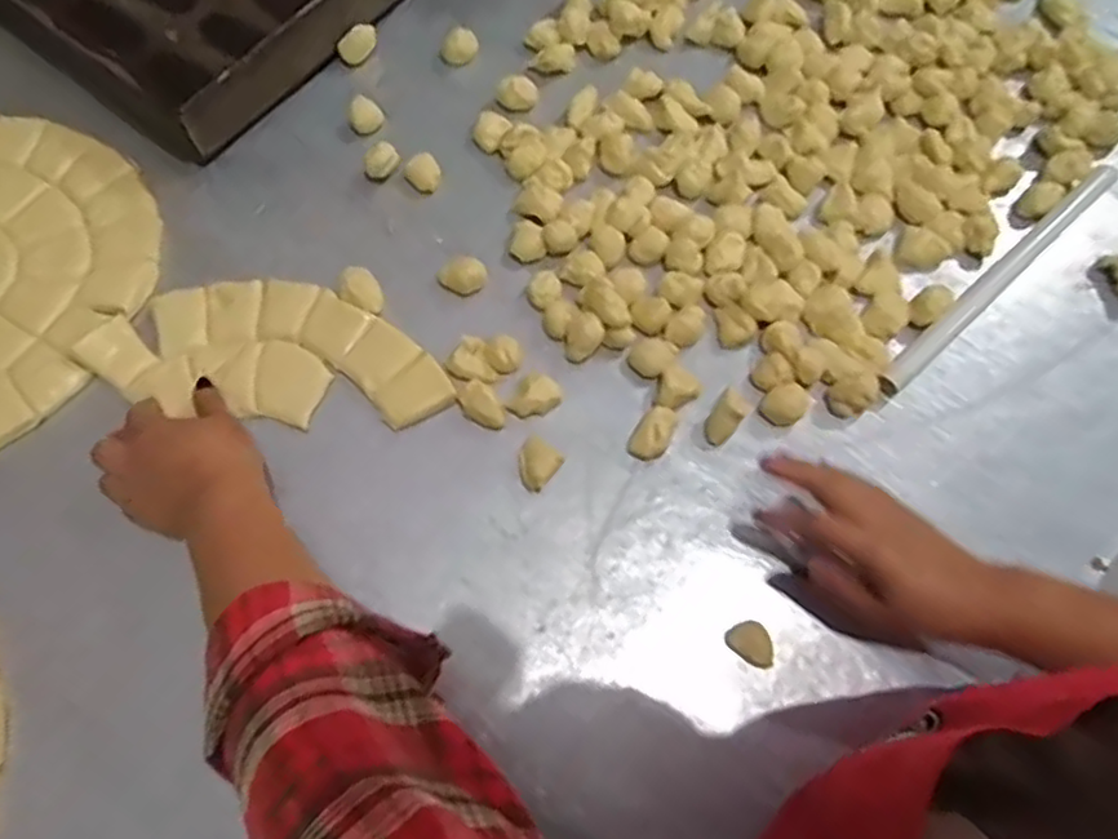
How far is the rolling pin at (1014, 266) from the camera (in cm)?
58.7
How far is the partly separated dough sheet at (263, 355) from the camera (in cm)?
58.7
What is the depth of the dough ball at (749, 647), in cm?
51.0
